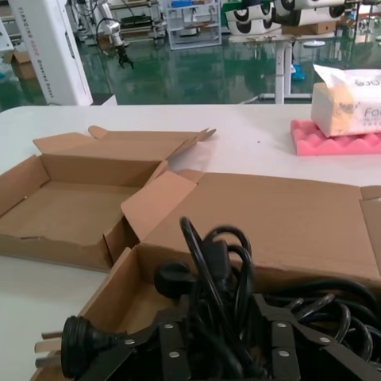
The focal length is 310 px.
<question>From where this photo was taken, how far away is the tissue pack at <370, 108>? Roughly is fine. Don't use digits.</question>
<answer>forty-six centimetres</answer>
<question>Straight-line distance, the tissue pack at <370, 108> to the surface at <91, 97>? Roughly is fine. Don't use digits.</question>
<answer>two hundred seventeen centimetres</answer>
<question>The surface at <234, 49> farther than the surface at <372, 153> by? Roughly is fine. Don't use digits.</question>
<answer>four hundred sixty-one centimetres</answer>
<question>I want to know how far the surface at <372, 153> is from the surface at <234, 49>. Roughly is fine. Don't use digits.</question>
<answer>five hundred fifteen centimetres</answer>
